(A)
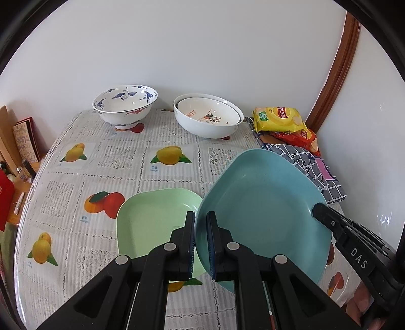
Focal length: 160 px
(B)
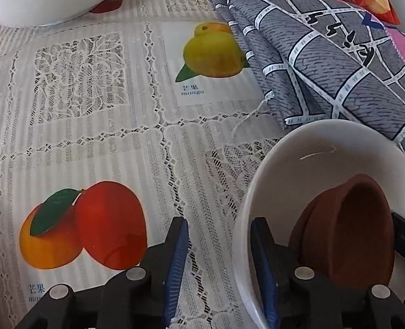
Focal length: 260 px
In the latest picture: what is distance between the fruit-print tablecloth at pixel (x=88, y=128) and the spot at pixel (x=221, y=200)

0.101 m

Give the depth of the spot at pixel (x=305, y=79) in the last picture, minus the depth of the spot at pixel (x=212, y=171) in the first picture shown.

-0.189 m

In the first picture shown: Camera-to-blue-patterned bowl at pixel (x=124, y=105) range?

0.407 m

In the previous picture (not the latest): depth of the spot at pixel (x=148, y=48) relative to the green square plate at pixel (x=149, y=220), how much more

0.089 m

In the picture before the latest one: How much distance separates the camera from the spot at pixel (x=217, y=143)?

0.406 m

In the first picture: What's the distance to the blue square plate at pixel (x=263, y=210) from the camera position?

0.148 m

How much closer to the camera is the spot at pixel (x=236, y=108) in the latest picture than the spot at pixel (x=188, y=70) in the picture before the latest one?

0.222 m

